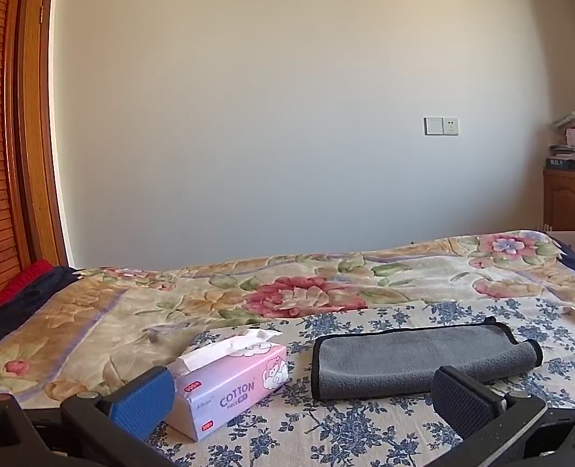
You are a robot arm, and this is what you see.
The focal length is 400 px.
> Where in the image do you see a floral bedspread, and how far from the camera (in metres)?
[302, 292], 0.93 metres
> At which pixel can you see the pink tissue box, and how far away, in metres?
[229, 389], 0.41 metres
